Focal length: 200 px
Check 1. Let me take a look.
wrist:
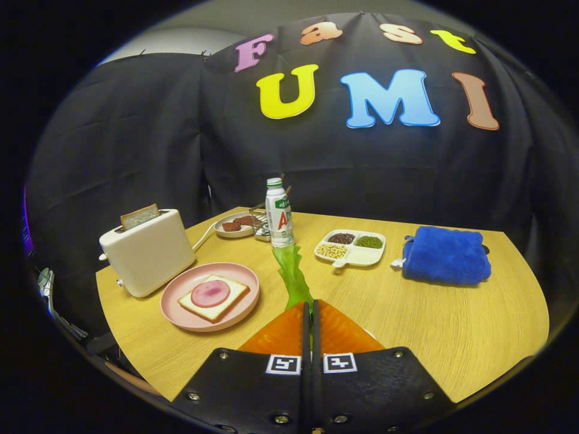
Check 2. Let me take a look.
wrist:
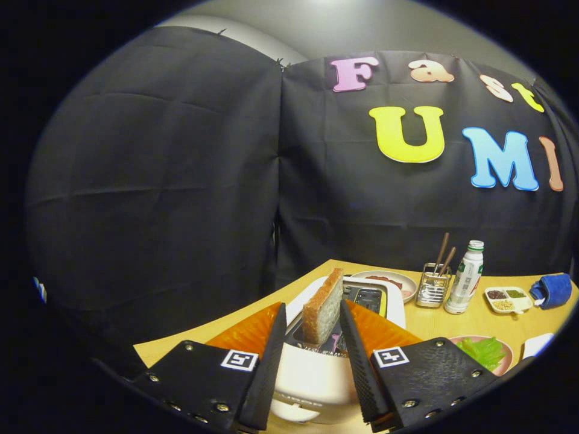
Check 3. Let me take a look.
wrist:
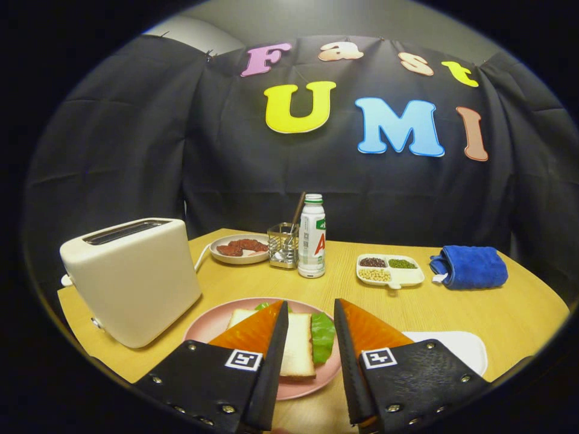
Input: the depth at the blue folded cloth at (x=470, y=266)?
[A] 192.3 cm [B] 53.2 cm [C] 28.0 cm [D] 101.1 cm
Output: [C]
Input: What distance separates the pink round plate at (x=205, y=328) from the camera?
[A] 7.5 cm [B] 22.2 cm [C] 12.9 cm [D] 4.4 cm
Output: [B]
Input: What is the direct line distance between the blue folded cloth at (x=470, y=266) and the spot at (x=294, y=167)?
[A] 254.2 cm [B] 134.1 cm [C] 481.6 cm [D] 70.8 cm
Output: [D]
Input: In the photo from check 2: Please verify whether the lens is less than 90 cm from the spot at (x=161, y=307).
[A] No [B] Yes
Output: [B]
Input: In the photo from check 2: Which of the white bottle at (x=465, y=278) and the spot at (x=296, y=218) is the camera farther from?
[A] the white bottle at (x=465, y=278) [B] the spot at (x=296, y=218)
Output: [B]
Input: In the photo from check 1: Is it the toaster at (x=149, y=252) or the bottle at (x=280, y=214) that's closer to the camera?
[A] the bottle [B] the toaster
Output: [B]
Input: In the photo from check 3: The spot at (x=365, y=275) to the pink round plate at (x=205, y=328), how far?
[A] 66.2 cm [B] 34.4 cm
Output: [B]
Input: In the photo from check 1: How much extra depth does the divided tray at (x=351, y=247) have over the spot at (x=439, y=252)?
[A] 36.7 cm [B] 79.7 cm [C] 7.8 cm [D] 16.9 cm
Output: [D]
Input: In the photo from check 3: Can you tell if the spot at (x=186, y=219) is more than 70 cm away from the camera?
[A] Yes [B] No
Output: [A]
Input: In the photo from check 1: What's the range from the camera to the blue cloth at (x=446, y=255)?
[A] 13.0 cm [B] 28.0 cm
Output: [B]
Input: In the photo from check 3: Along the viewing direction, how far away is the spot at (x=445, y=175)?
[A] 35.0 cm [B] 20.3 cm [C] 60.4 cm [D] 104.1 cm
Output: [C]
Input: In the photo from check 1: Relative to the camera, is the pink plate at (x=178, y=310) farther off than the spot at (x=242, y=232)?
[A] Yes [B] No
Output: [B]
